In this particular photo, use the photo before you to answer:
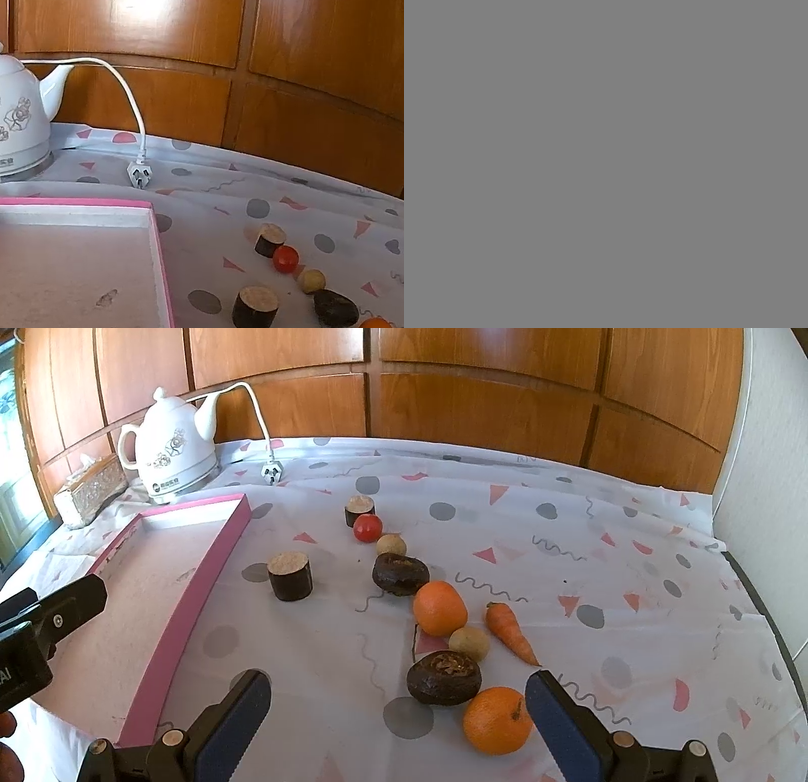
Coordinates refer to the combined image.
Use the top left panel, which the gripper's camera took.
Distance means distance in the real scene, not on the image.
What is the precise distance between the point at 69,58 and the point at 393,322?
0.595 m

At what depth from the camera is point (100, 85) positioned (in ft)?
1.749

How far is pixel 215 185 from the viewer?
0.485 m

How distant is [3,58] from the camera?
38.6 centimetres

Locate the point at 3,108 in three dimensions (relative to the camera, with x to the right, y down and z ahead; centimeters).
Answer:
(-24.1, -8.3, 36.7)

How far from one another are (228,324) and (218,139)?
36.8cm

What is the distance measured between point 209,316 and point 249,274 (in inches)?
3.09

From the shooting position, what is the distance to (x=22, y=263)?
25.6cm

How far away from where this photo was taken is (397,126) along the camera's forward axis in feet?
1.848

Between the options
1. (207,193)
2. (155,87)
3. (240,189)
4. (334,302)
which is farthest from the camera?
(155,87)

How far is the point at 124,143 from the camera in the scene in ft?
1.717

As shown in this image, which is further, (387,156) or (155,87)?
(387,156)

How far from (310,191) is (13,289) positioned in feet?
1.519

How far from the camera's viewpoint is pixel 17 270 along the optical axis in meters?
0.247

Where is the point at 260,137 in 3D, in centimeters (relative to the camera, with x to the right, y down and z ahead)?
(10.0, -4.8, 57.5)

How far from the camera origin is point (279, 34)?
51.1cm

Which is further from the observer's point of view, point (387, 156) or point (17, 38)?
point (387, 156)

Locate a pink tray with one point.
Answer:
(172,306)
